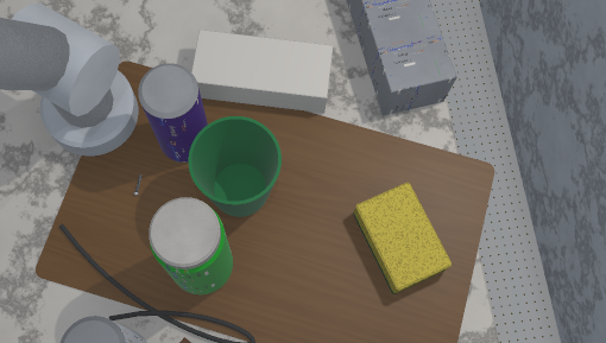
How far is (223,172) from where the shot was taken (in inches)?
30.25

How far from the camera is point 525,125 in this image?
1.508 meters

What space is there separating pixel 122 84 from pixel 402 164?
299 mm

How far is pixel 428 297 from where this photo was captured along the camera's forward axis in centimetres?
74.2

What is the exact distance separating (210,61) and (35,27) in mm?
211

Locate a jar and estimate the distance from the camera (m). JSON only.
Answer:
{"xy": [191, 245], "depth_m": 0.596}

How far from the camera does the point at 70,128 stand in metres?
0.744

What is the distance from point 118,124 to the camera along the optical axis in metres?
0.747

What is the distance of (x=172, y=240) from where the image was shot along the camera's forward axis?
597 millimetres

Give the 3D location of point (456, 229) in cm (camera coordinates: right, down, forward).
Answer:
(15.6, 5.9, 76.3)

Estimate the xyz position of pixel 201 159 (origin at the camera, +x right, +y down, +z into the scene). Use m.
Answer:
(-0.096, -0.011, 0.705)

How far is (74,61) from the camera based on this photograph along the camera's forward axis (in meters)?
0.620

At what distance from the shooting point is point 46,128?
0.747 meters
